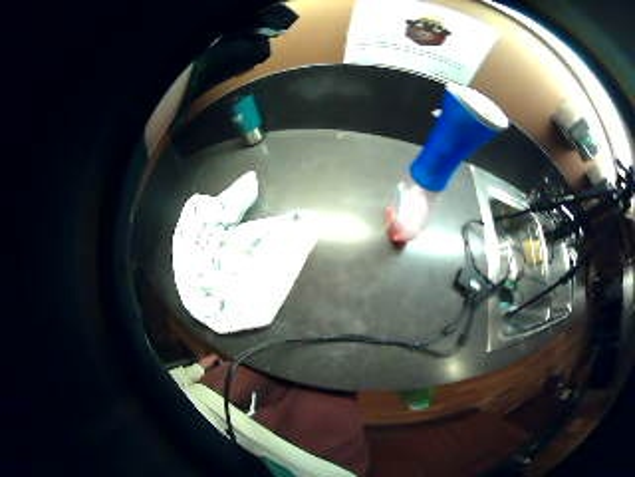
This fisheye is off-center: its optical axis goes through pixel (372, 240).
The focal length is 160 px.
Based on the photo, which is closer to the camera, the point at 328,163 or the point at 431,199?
the point at 431,199

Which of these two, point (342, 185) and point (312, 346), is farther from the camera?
point (342, 185)

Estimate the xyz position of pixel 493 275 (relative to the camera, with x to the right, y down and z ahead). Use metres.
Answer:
(0.302, 0.087, 0.328)

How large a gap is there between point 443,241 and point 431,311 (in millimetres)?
152

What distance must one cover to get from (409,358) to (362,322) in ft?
0.39

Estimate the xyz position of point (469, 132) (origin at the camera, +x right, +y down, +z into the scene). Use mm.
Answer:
(78, -87, 96)

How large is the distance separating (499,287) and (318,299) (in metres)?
0.40

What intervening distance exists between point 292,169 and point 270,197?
9.2cm

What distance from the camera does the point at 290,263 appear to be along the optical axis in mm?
275

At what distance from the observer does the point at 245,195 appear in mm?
274

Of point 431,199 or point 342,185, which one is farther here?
point 342,185

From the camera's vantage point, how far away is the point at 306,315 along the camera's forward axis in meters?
0.26

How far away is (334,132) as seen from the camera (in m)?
0.42

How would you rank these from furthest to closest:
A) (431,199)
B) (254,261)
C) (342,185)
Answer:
(342,185) > (254,261) > (431,199)

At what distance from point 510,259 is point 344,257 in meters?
0.45

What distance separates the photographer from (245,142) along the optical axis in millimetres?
360

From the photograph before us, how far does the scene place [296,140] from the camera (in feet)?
1.31

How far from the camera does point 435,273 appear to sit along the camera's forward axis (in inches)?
12.33

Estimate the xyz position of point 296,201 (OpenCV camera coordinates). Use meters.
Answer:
(-0.166, -0.085, 0.326)

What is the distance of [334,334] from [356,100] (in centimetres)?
54.7

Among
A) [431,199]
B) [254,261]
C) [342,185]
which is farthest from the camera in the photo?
[342,185]

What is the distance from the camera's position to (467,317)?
11.48 inches

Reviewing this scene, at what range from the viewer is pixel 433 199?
196 millimetres
